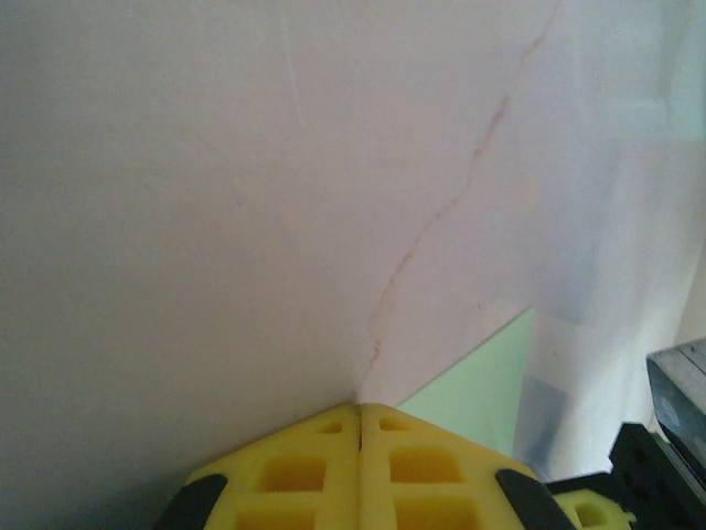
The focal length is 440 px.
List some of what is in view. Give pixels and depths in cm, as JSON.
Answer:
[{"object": "paper", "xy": [474, 391], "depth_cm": 13.7}]

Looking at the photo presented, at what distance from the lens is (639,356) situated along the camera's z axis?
0.366 meters

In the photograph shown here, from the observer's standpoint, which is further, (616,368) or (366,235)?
(616,368)

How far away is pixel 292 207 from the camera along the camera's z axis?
0.068 m

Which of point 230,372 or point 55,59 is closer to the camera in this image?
point 55,59

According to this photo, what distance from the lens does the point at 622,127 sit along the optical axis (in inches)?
6.81

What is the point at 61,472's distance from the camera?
53mm

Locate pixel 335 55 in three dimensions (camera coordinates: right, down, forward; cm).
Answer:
(-0.3, -3.2, 6.6)

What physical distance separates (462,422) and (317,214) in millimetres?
96

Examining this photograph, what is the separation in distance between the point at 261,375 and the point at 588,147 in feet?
0.456

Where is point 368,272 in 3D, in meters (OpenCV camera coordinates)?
(0.003, 0.002, 0.085)

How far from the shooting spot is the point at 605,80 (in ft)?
0.479

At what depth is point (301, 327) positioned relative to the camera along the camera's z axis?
2.99 inches

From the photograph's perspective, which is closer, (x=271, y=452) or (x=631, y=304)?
(x=271, y=452)

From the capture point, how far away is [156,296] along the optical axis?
0.184 feet

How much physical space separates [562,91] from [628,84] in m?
0.062

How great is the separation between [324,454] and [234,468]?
1.4 centimetres

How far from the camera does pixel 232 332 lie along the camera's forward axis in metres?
0.066
